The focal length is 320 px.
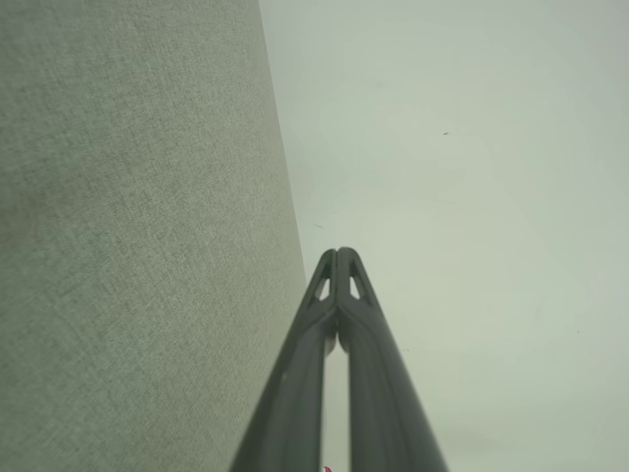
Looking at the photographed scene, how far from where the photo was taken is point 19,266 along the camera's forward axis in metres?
0.124

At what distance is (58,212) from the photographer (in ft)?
0.456

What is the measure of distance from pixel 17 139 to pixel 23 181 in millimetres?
16

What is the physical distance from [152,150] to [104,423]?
15.0 centimetres

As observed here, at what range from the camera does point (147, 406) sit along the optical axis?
7.10 inches

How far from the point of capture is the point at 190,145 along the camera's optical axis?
0.232 meters

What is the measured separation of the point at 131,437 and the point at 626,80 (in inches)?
25.86

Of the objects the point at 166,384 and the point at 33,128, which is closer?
the point at 33,128

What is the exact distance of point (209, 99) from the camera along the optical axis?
0.862 feet

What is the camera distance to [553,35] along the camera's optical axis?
1.296 feet

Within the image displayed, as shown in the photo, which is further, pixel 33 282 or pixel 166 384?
pixel 166 384

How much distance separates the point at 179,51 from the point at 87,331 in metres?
0.192

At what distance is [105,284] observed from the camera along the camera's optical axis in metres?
0.160

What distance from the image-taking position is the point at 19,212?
0.125 meters

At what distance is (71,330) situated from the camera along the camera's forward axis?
0.466ft

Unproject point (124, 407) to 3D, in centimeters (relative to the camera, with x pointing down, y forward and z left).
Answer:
(9.1, 16.6, 10.1)

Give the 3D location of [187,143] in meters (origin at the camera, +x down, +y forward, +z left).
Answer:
(-0.065, 0.230, 0.089)

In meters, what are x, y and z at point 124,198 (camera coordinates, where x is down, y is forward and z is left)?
(-0.020, 0.174, 0.101)

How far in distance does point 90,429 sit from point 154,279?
3.16 inches

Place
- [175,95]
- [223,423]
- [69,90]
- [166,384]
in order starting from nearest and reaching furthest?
[69,90] → [166,384] → [175,95] → [223,423]

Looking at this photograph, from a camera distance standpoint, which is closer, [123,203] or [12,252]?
[12,252]

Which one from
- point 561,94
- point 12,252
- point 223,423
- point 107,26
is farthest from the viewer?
point 561,94

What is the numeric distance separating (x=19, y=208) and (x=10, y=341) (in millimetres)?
51
